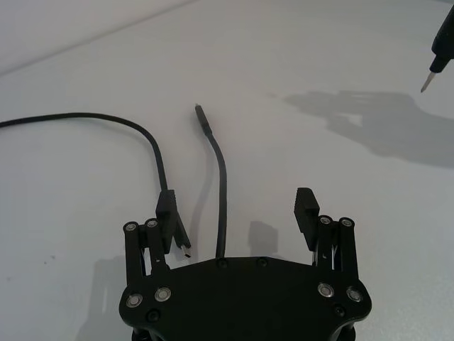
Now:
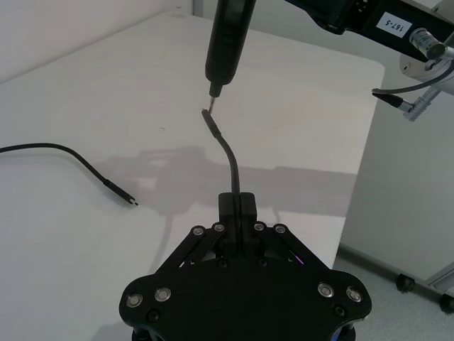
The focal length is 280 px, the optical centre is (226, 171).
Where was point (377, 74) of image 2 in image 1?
out of view
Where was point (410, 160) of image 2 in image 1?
out of view
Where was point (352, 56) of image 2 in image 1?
out of view
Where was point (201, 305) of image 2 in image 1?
on the gripper
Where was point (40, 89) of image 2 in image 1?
[139, 43]
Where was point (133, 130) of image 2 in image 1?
[236, 92]
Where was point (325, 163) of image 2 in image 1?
out of view
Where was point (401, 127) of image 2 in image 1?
out of view
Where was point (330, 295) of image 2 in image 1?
on the gripper
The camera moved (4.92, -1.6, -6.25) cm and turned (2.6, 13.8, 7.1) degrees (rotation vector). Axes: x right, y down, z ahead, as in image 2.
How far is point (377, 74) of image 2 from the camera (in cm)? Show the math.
Match in image 1: out of view, so can't triangulate
Depth ≈ 58.2 cm
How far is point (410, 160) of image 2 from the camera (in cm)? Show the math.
Match in image 1: out of view, so can't triangulate
Depth ≈ 75.0 cm
